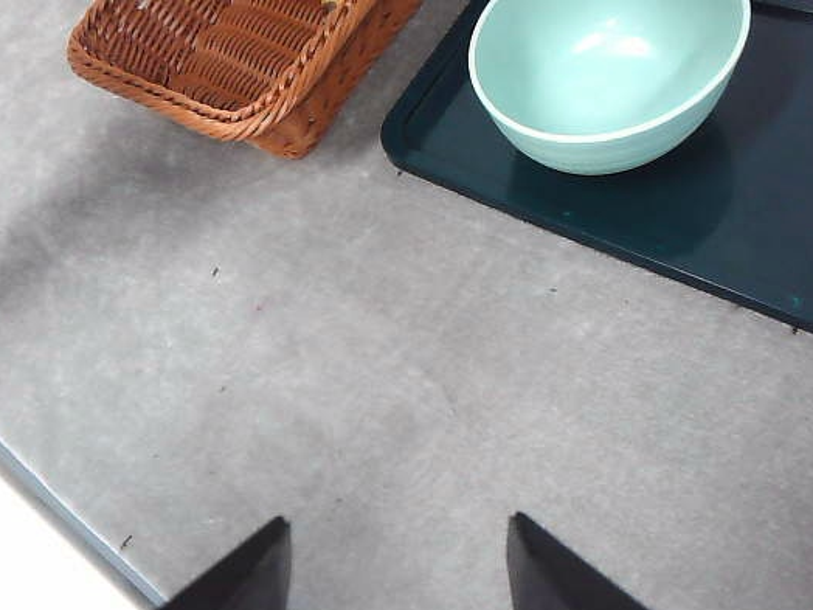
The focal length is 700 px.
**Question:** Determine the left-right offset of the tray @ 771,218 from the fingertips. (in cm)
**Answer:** Right 17 cm

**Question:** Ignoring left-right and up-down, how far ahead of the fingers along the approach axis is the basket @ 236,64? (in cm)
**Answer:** Approx. 40 cm

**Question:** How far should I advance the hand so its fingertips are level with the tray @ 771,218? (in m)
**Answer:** Approx. 0.21 m

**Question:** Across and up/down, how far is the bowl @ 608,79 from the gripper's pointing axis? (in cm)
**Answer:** Right 11 cm; up 8 cm

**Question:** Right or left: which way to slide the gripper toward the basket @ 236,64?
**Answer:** Left

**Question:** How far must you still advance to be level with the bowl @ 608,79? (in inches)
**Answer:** Approx. 11 in

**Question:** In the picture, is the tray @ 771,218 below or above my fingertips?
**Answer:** Above

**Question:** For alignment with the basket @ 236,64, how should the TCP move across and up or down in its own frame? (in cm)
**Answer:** Left 11 cm; up 9 cm

